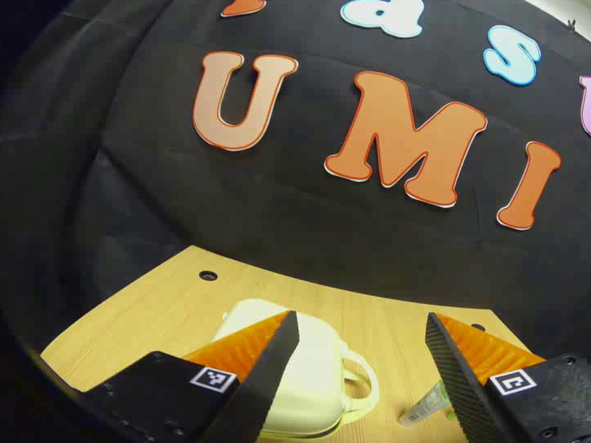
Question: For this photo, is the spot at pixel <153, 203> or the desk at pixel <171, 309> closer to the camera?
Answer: The desk at pixel <171, 309>.

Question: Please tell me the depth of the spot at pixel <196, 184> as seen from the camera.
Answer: 0.757 meters.

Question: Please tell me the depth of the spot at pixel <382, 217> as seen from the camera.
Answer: 0.675 meters.

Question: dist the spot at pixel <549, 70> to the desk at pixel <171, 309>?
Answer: 1.249 meters.

